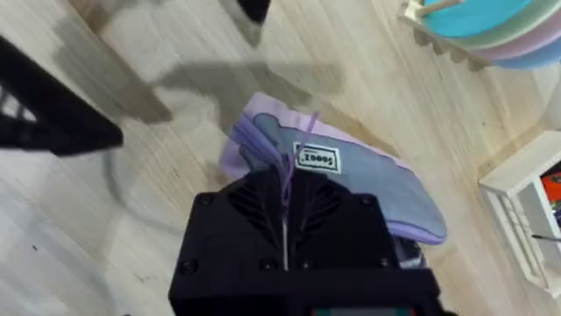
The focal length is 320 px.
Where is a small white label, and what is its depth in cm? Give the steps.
Position in the image: (318, 158)
Opposite edges: (299, 155), (340, 162)
Size in the image = √((340 - 299)² + (162 - 155)²) = 42 px
Physical size ≈ 2.8 cm
Distance from the camera = focal length · physical size / size in the image = 320 · 2.8 / 42 = 21.3 cm
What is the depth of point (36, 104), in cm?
13.9
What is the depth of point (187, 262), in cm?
13.0
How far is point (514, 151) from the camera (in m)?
0.396
